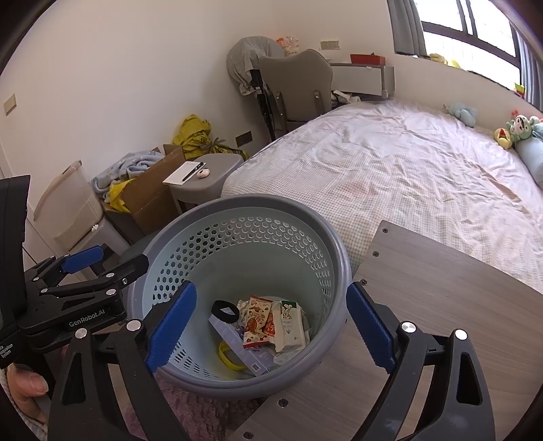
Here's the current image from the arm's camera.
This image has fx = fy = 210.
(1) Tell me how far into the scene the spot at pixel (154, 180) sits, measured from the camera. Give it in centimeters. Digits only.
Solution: 86.0
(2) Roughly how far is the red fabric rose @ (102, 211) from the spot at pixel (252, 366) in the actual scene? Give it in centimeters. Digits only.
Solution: not in the image
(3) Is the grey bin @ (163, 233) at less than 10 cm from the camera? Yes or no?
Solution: no
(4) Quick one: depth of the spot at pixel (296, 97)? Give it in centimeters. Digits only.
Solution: 110.4
